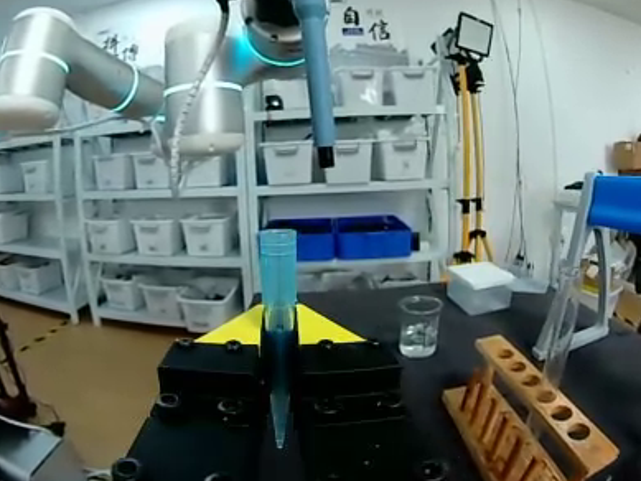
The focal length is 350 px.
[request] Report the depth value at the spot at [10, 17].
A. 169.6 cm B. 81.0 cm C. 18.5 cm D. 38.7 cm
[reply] A
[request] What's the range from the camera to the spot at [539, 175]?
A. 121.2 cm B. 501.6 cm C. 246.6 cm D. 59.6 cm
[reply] C
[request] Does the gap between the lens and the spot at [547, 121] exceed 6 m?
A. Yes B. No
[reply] B
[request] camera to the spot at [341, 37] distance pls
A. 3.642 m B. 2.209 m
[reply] B
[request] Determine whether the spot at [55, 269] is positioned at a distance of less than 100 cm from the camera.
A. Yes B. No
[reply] B
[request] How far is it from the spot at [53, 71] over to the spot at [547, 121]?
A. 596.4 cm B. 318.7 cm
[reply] B
